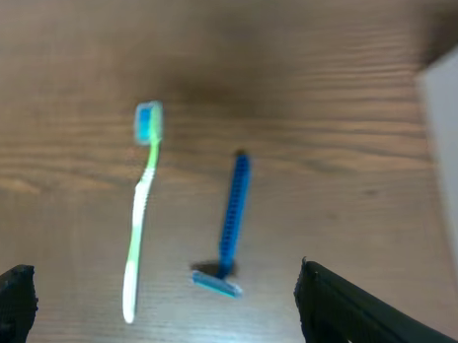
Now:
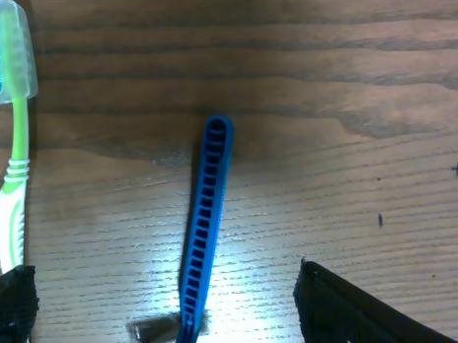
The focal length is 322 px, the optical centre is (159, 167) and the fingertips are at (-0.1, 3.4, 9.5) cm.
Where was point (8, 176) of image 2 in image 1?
[144, 176]
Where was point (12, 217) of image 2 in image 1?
[142, 195]
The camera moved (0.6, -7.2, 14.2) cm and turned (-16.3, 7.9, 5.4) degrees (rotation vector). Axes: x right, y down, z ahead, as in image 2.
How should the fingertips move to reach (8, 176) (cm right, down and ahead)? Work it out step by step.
Match in image 1: (144, 176)
Lens distortion: small
With the camera's turn undone = (144, 176) rotated by (16.3, -7.9, -5.4) degrees = (94, 86)
Shift in y = 86 - 176 = -90 px
Pixels from centre = 86 - 167 = -81 px
Depth = (focal length * move down - pixels from centre * move ahead) / shift = (322 * (-7.2) - (-81) * 14.2) / (-90) = (-2318.4 - (-1150.2)) / (-90) = -1168.2 / (-90) = 13.0 cm
Right of the camera = (x - centre x) * depth / focal length = (8 - 159) * 13.0 / 322 = -6.1 cm
Down from the camera = (y - centre y) * depth / focal length = (176 - 167) * 13.0 / 322 = 0.4 cm
Offset = (right, down, depth) - fingertips = (-6.1, 0.4, 13.0) - (-0.1, 3.4, 9.5) = (-6.0, -3.0, 3.5) cm
Between the fingers? no
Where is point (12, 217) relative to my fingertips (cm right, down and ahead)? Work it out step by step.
Match in image 1: (142, 195)
Lens distortion: small
With the camera's turn undone = (142, 195) rotated by (16.3, -7.9, -5.4) degrees = (94, 106)
Shift in y = 106 - 217 = -111 px
Pixels from centre = 106 - 167 = -61 px
Depth = (focal length * move down - pixels from centre * move ahead) / shift = (322 * (-7.2) - (-61) * 14.2) / (-111) = (-2318.4 - (-866.2)) / (-111) = -1452.2 / (-111) = 13.1 cm
Right of the camera = (x - centre x) * depth / focal length = (12 - 159) * 13.1 / 322 = -6.0 cm
Down from the camera = (y - centre y) * depth / focal length = (217 - 167) * 13.1 / 322 = 2.0 cm
Offset = (right, down, depth) - fingertips = (-6.0, 2.0, 13.1) - (-0.1, 3.4, 9.5) = (-5.9, -1.4, 3.6) cm
Between the fingers? no
